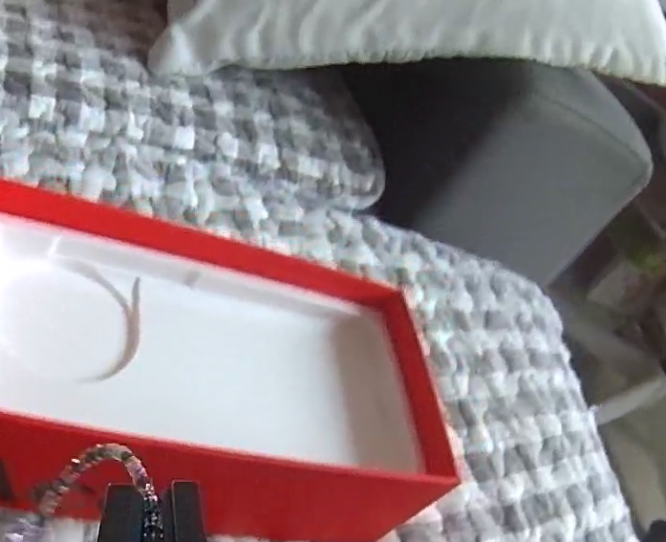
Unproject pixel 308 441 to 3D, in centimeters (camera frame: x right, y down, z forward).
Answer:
(-0.8, 6.0, 24.5)

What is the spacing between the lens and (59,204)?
0.747 feet

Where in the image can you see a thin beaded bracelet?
[101, 460]

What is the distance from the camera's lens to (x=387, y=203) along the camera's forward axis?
0.540 meters

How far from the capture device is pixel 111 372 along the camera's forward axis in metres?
0.219

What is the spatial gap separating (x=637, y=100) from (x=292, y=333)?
4.307 ft

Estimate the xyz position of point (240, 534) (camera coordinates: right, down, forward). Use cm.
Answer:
(-3.1, 9.5, 24.2)

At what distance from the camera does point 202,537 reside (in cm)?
9.8

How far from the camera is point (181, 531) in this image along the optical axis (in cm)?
9.9

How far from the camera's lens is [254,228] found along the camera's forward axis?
1.226 feet

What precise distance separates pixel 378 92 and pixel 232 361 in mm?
376

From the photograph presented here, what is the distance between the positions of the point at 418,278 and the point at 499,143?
0.125m

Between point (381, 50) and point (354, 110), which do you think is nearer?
point (381, 50)

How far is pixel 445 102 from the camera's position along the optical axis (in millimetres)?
508

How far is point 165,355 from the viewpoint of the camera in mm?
236

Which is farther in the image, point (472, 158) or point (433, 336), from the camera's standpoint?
point (472, 158)

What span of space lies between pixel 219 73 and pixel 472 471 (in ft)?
1.083

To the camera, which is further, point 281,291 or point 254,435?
point 281,291
